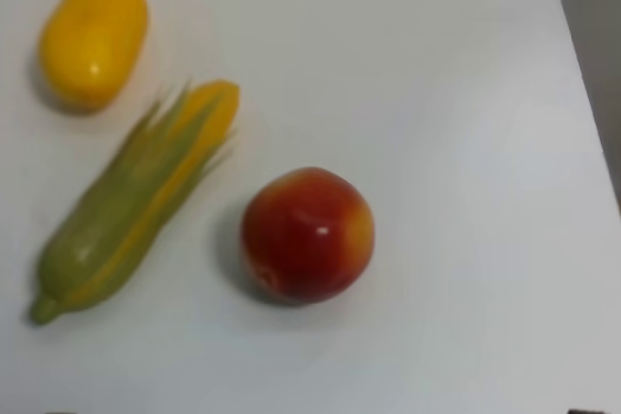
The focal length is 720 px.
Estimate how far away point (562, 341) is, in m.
0.458
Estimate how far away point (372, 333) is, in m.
0.446
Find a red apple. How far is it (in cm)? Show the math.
Location: (308, 235)
Endpoints: (259, 284), (354, 188)
Size in pixels = √((354 - 259)² + (284 - 188)²) = 135 px
Actual size ≈ 7.8 cm
Depth = focal length × actual size / size in pixels = 720 × 7.8 / 135 = 41.6 cm
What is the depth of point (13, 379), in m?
0.408
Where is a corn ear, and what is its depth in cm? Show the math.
Location: (133, 202)
Endpoints: (40, 324), (224, 81)
Size in pixels = √((224 - 40)² + (324 - 81)²) = 305 px
Actual size ≈ 19.3 cm
Depth = focal length × actual size / size in pixels = 720 × 19.3 / 305 = 45.6 cm
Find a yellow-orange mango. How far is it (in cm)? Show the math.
Location: (93, 49)
Endpoints: (38, 56), (138, 56)
Size in pixels = 138 - 38 = 100 px
Actual size ≈ 6.3 cm
Depth = focal length × actual size / size in pixels = 720 × 6.3 / 100 = 45.4 cm
